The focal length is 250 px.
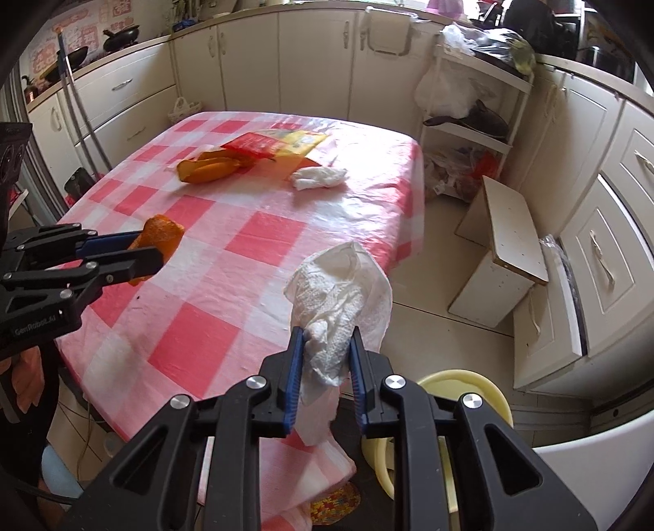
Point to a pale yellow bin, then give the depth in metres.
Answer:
(451, 387), 0.324 metres

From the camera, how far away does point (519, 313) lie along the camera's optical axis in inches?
20.16

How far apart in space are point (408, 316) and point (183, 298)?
0.579 metres

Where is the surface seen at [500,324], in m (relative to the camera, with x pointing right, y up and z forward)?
(0.520, -0.150, 0.618)

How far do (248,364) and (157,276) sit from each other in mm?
119

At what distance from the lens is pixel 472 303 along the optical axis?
58.5cm

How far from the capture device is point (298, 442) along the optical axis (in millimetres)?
117

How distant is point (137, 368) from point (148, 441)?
12.5cm

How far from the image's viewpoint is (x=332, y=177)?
0.245m

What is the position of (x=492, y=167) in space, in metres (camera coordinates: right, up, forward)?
(0.650, 0.425, 0.767)

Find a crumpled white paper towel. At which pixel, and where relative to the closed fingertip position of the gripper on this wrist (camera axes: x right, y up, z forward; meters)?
(341, 302), offset (0.005, 0.024, -0.018)

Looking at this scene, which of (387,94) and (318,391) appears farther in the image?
(387,94)

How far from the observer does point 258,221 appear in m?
0.225

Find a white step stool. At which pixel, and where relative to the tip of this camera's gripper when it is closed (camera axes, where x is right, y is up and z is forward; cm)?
[503,249], offset (38.0, 9.1, 31.8)

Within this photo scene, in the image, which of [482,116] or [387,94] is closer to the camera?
[482,116]

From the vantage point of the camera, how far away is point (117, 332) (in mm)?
147

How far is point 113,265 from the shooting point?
100mm

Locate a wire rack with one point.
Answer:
(470, 132)

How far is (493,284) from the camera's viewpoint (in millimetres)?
518

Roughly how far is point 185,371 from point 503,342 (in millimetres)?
767

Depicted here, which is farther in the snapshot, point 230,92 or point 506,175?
point 230,92
